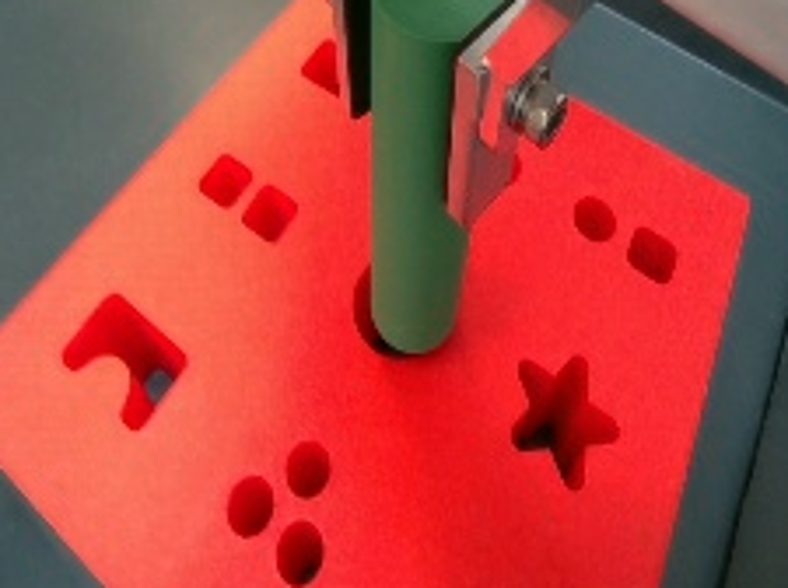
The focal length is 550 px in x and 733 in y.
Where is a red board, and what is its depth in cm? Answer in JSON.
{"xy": [302, 502], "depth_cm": 17.7}
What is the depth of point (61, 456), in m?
0.182
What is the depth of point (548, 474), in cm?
18.2
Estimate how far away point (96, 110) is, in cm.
32.2
